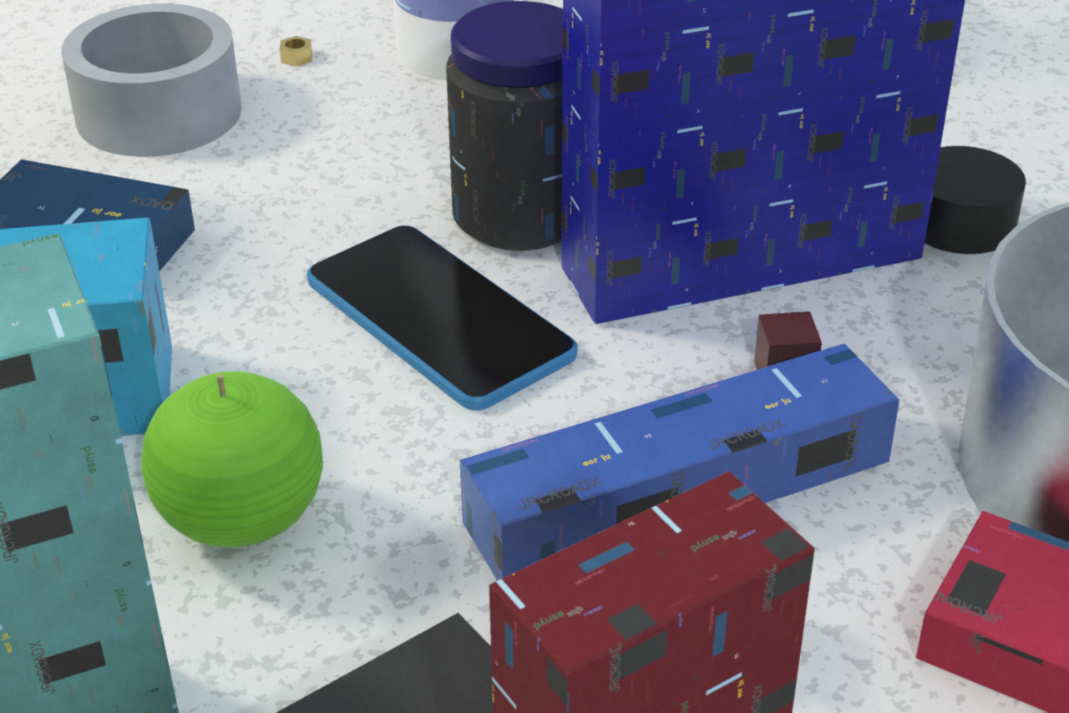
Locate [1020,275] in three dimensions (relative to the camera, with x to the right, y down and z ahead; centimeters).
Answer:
(21.9, -3.6, 75.6)

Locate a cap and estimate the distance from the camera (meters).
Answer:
(974,200), 0.872 meters

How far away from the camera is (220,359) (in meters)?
0.821

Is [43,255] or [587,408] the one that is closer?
[43,255]

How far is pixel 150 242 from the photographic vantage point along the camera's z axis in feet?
2.549

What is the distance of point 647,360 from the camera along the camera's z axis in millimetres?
818

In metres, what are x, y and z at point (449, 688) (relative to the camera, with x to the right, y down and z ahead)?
(-0.030, 0.119, 0.602)

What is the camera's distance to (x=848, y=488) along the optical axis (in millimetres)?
746

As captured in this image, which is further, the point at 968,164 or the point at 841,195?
the point at 968,164

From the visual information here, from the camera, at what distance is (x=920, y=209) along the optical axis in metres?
0.862

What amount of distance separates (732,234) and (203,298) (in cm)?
27.1

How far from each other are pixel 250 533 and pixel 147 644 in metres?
0.113

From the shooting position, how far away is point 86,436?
52.0 cm

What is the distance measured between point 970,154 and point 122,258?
1.483 feet

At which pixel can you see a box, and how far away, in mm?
(677, 452), 708 mm

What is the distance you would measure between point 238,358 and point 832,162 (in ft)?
1.006

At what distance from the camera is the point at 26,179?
89.9 centimetres

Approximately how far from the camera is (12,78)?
1.042 m

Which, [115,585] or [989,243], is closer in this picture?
[115,585]
